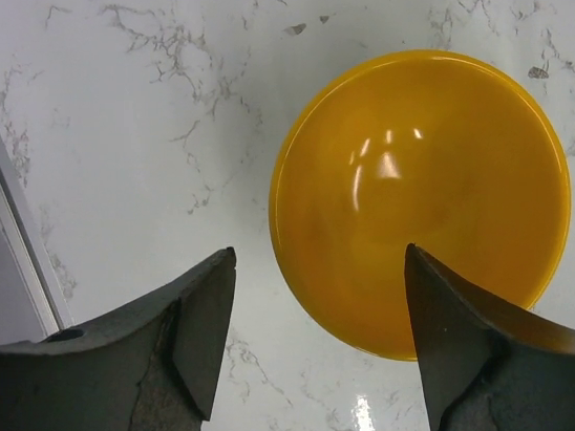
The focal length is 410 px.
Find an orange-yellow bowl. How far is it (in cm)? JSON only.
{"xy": [424, 149], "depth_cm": 18.7}
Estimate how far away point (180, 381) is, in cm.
9.1
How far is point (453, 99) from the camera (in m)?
0.165
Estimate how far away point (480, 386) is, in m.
0.076
